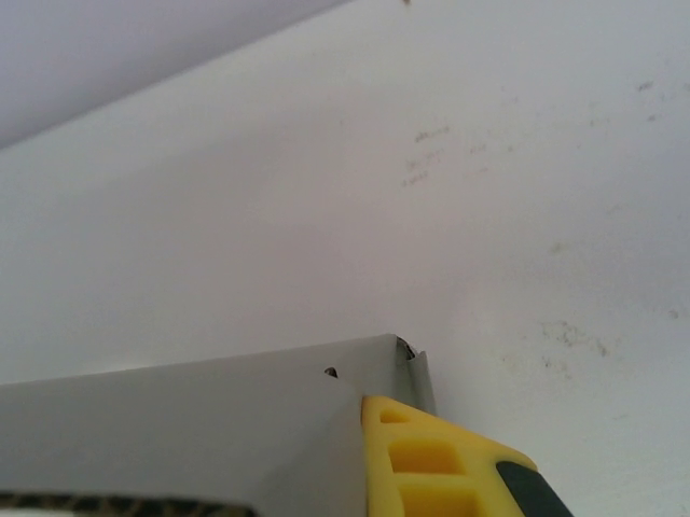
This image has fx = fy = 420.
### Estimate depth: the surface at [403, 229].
23.1 centimetres

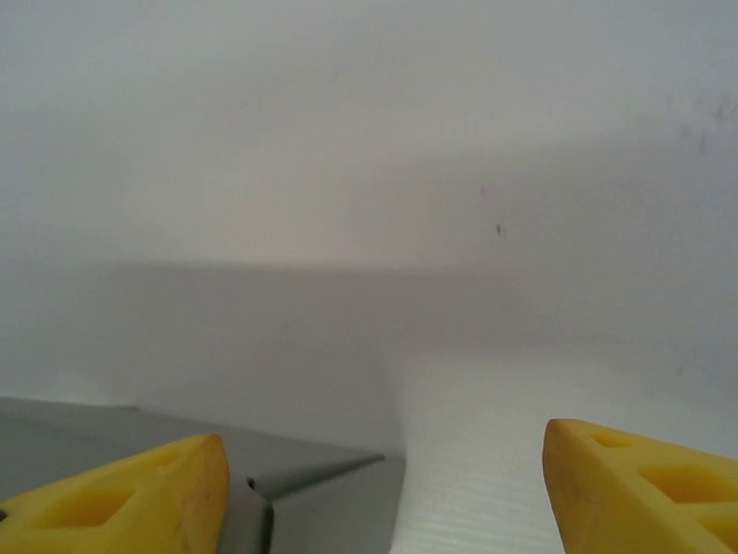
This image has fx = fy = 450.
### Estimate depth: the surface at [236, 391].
22.2 centimetres

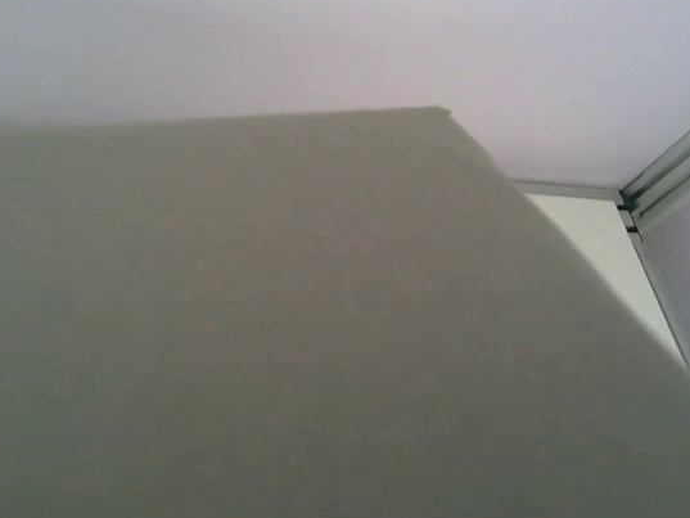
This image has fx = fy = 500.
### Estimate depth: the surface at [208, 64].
35.2 centimetres

